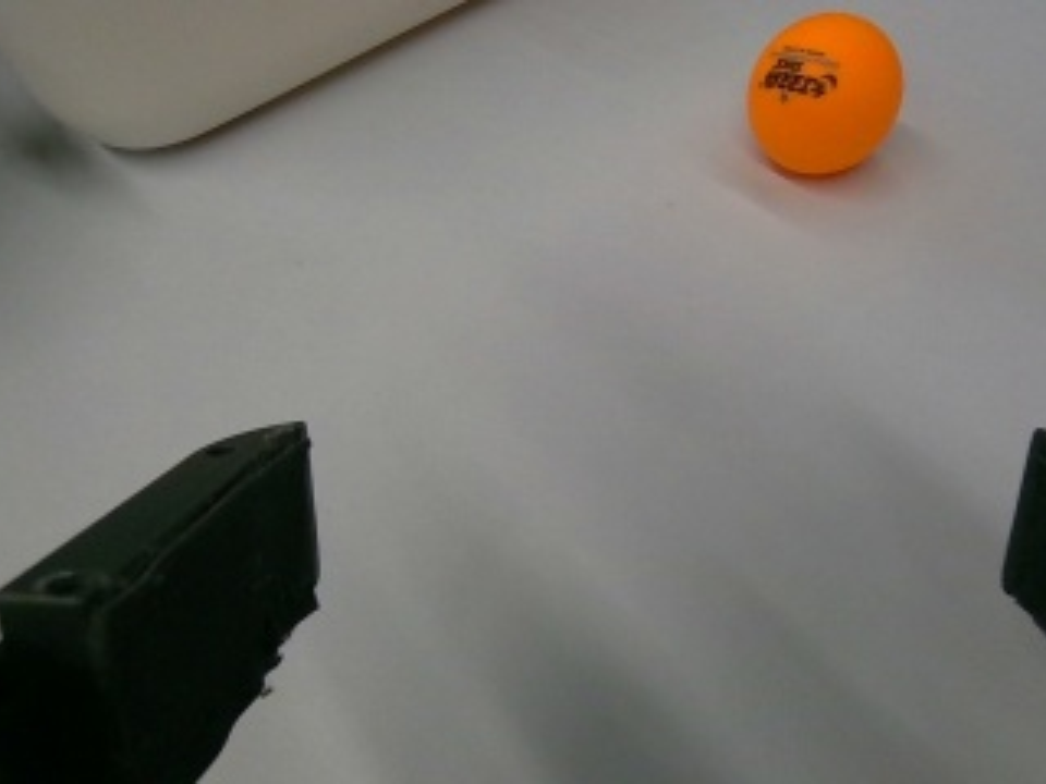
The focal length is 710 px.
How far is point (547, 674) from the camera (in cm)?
13.1
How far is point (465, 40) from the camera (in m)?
0.26
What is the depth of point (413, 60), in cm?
25.5
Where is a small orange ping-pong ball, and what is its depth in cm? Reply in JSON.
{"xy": [825, 73], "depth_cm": 17.3}
